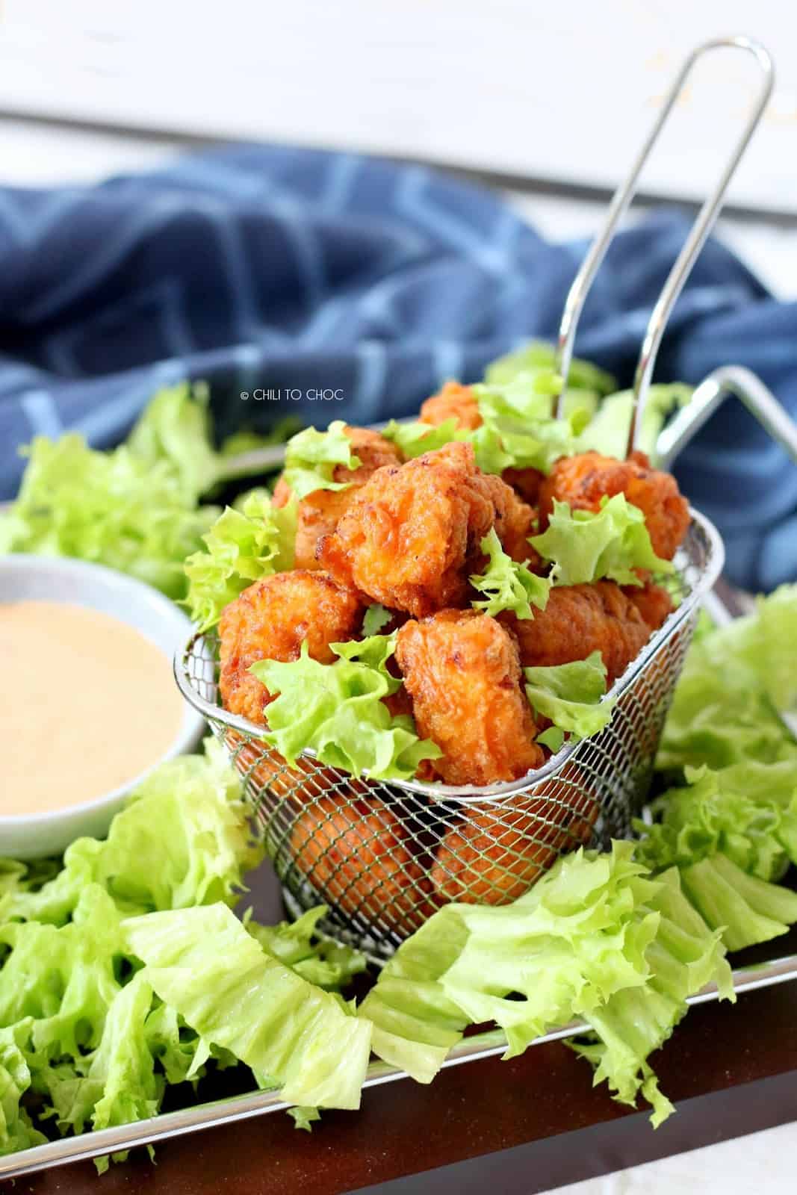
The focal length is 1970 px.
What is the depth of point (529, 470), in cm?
42.8
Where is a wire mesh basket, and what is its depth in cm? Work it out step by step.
Pixel: (444, 822)
Opposite edges: (276, 860), (663, 717)
Size in the image = √((663 − 276)² + (860 − 717)²) = 413 px
True size ≈ 8.3 cm
Depth = focal length × true size / size in the image = 1970 × 8.3 / 413 = 39.6 cm
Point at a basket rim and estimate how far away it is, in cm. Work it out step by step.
Pixel: (561, 756)
Opposite edges: (207, 717), (713, 583)
Size in the image = √((713 − 207)² + (717 − 583)²) = 523 px
True size ≈ 10.3 cm
Depth = focal length × true size / size in the image = 1970 × 10.3 / 523 = 38.8 cm
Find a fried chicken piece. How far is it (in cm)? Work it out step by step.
Pixel: (414, 532)
Opposite edges: (355, 588), (478, 470)
Size in the image = √((478 − 355)² + (588 − 470)²) = 170 px
True size ≈ 3.3 cm
Depth = focal length × true size / size in the image = 1970 × 3.3 / 170 = 38.2 cm
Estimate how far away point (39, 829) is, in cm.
42.6
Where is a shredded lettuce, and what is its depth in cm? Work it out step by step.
Pixel: (553, 972)
Opposite edges: (360, 1007), (718, 943)
Size in the image = √((718 − 360)² + (1007 − 943)²) = 364 px
True size ≈ 7.1 cm
Depth = focal length × true size / size in the image = 1970 × 7.1 / 364 = 38.4 cm
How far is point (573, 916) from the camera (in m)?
0.377
